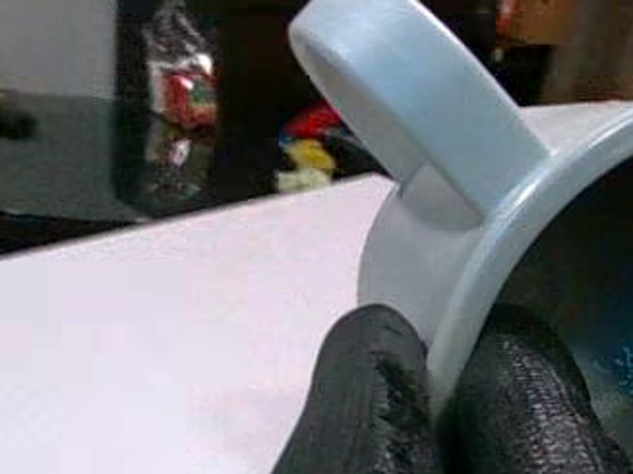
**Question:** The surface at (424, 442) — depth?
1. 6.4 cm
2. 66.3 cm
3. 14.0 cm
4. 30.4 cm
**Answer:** 1. 6.4 cm

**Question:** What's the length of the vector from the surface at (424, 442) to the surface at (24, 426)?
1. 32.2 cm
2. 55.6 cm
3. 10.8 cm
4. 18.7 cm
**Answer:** 1. 32.2 cm

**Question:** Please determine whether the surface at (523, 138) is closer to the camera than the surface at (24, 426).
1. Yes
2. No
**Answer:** 1. Yes

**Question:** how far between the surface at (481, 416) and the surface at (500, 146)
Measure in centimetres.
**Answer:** 3.0 cm

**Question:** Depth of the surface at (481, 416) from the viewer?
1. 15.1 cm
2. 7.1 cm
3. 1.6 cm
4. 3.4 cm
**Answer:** 2. 7.1 cm

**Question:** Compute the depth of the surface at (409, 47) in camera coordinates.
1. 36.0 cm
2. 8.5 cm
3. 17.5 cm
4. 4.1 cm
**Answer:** 2. 8.5 cm

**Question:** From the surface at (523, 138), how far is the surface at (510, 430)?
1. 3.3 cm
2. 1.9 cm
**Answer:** 1. 3.3 cm

